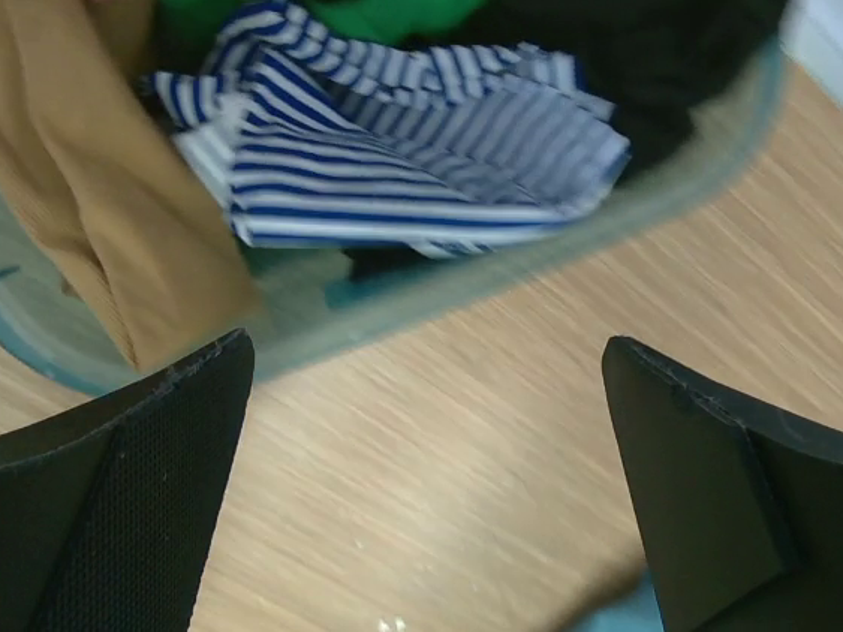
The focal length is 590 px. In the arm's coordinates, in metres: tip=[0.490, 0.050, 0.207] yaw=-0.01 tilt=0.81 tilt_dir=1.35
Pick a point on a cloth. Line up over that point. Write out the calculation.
Cloth: at (101, 190)
Where the gripper would land: (382, 294)
Error right in the picture ≈ -0.107 m
Error up in the picture ≈ 0.044 m
Picture right, in the arm's axes = (cos(yaw), sin(yaw)) = (cos(-0.01), sin(-0.01)) = (1.000, -0.010)
Picture up, in the arm's axes = (-sin(yaw), cos(yaw)) = (0.010, 1.000)
Move = error right · picture right + error up · picture up = -0.107 · (1.000, -0.010) + 0.044 · (0.010, 1.000) = (-0.107, 0.045) m
Target = tip + move = (0.490, 0.050) + (-0.107, 0.045) = (0.383, 0.095) m
Distance to move = √((-0.107)² + 0.045²) = 0.116 m
Lined up before the move (within 0.02 m)? 0.116 ≥ 0.02, so no
